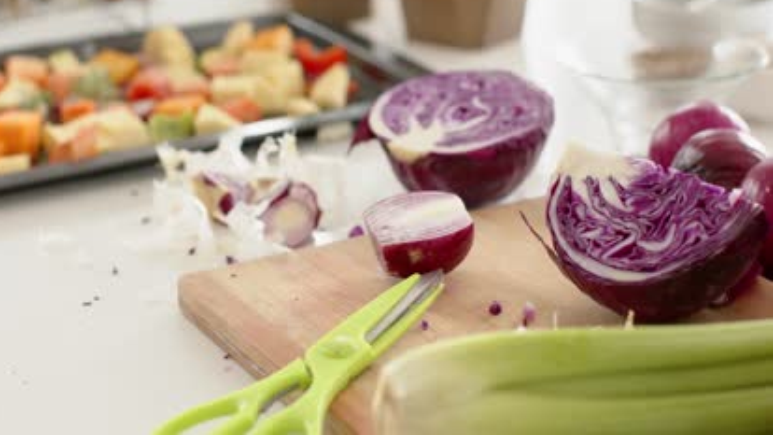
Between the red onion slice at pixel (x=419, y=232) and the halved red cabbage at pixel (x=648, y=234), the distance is 0.16 metres.
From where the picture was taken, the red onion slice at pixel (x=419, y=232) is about 1.59 metres away.
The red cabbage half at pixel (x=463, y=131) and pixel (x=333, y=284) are 0.19 metres apart.
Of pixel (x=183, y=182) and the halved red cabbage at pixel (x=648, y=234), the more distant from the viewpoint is pixel (x=183, y=182).
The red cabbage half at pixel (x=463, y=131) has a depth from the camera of 1.72 metres.
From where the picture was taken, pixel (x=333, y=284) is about 1.59 metres away.
